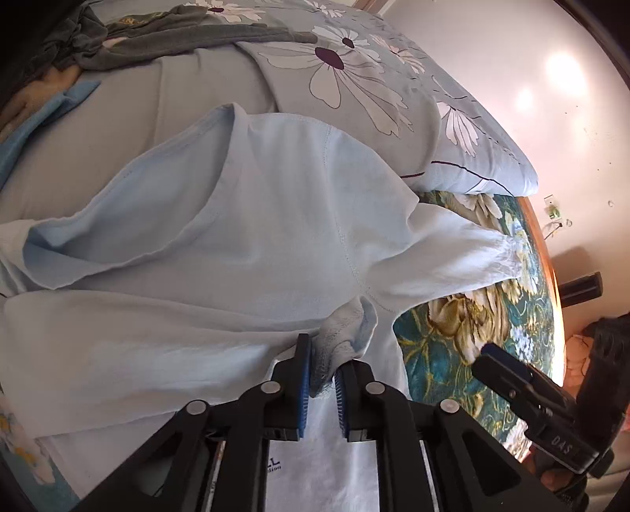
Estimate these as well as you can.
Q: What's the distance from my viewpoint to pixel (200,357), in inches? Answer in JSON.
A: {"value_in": 4.4}
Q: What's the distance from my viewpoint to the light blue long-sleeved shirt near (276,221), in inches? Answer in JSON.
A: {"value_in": 5.9}
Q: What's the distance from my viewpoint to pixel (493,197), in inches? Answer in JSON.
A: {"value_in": 14.2}
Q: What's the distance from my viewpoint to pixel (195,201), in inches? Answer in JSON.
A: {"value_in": 5.1}
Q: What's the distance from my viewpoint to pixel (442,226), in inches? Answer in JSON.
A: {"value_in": 9.2}
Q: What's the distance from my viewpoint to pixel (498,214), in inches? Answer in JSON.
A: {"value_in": 13.7}
